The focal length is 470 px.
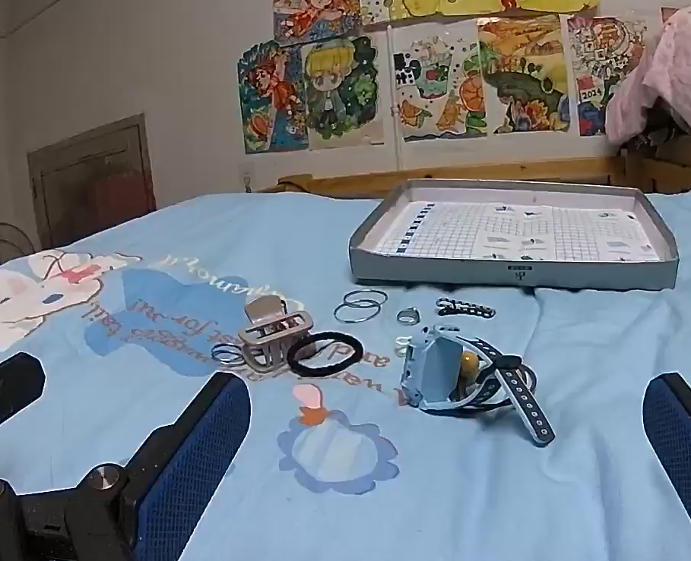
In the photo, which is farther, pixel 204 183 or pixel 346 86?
pixel 204 183

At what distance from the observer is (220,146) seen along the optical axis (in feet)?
5.278

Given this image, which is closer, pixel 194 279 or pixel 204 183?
pixel 194 279

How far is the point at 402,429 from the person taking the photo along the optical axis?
25.8cm

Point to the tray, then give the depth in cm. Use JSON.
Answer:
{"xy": [591, 275], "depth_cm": 40.1}

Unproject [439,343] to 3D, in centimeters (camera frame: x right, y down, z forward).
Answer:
(5.8, 4.0, 29.0)

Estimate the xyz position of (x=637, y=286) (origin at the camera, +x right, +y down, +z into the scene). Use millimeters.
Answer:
(276, 10, 386)

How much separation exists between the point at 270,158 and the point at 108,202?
870 mm

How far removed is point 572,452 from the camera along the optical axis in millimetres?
205

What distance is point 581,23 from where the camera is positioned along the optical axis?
3.634 ft

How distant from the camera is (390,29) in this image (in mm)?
1300

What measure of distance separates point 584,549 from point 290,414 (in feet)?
0.594

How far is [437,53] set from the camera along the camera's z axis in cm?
127.9

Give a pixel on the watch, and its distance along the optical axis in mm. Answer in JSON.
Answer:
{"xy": [439, 376], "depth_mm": 292}

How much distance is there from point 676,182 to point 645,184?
226 mm

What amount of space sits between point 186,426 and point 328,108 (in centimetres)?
147.0

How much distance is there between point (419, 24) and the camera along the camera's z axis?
126.7 cm

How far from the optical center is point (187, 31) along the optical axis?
1.520 m
